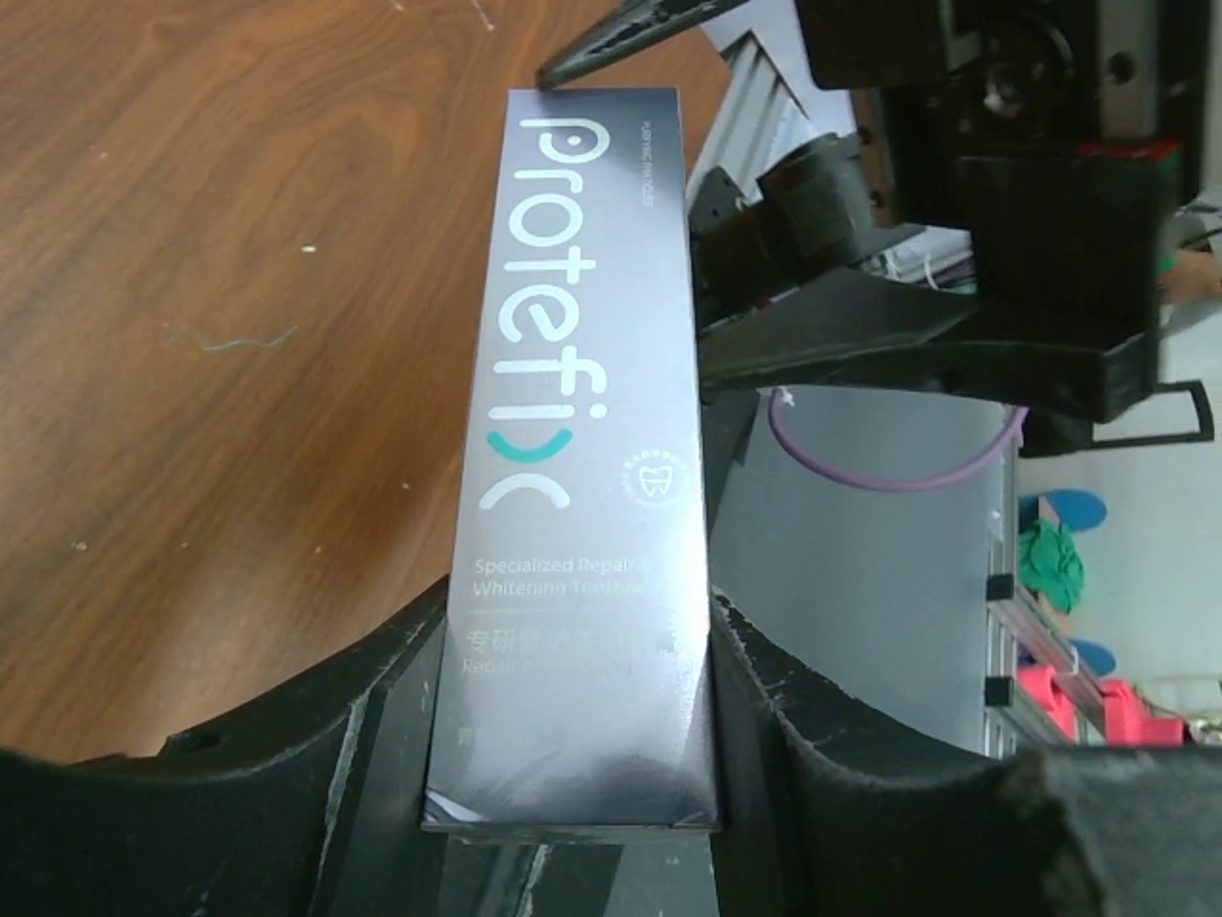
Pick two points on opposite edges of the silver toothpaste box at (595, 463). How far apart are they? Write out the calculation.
Physical size ~ 4.1 cm
Endpoints: (464, 463), (699, 463)
Size in the image = 699 - 464 = 235 px
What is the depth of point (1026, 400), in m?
0.191
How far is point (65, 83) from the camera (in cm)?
26.9
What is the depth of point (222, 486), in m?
0.276
